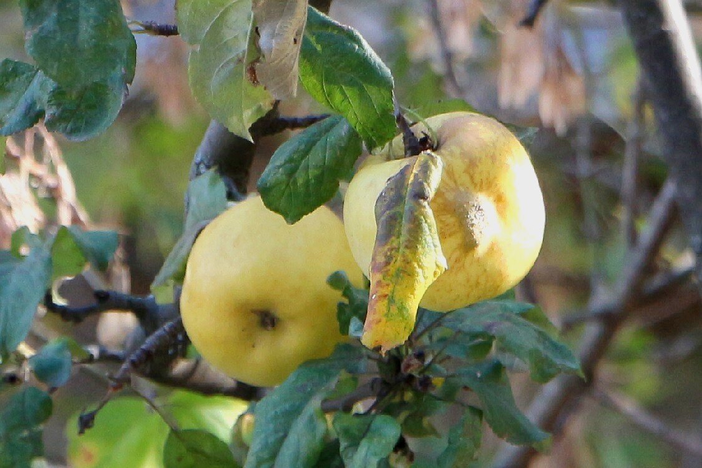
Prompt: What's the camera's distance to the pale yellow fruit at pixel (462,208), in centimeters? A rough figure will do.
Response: Close to 52 centimeters.

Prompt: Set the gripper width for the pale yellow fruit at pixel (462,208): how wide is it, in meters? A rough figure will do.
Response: It's about 0.07 meters across.

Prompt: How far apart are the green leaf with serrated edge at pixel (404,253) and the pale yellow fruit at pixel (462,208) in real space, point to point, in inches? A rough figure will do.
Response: They're about 2 inches apart.

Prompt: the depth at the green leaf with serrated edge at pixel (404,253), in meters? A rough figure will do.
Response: The depth is 0.47 meters.

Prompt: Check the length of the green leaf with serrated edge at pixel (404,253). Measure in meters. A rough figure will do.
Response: Roughly 0.07 meters.

